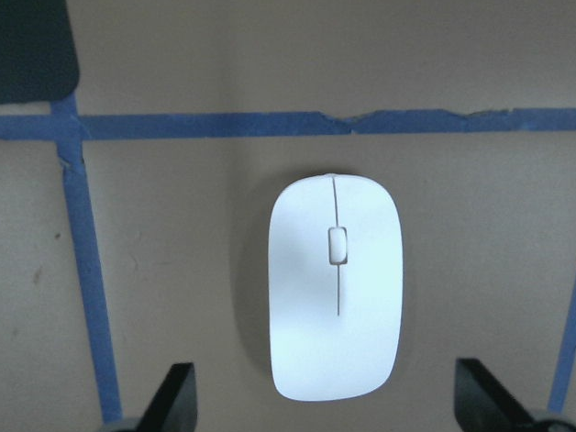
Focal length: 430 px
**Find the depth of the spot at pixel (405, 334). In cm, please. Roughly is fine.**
Around 22 centimeters.

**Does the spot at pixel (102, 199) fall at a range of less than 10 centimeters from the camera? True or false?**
False.

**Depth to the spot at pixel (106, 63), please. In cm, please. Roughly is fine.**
Around 17 centimeters.

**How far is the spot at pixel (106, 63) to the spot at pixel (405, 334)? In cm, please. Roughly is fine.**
Around 18 centimeters.

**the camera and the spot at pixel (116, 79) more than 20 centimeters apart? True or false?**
False.

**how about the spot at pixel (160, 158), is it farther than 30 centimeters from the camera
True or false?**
False.

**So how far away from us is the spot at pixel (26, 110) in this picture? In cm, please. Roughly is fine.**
Around 17 centimeters.

